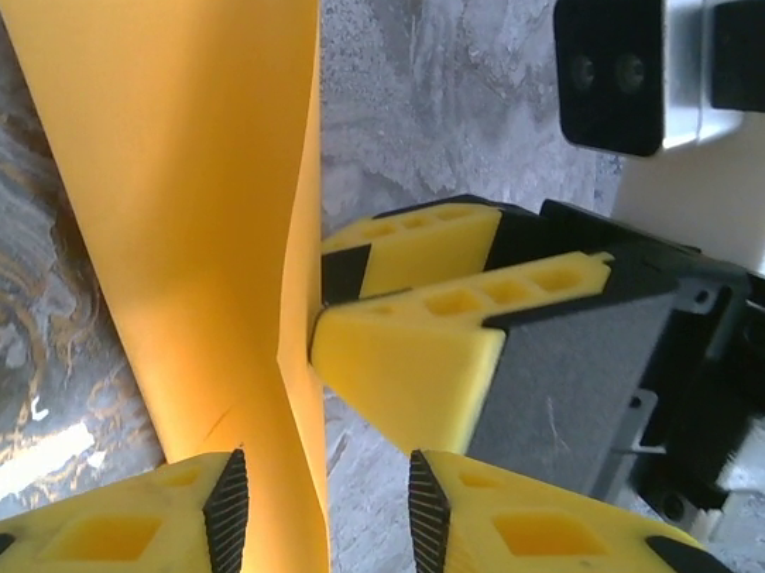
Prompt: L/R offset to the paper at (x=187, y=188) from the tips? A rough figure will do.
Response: 30 mm left

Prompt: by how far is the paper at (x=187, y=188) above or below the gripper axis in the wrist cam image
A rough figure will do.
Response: 37 mm up

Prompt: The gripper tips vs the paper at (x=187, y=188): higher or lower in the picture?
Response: lower

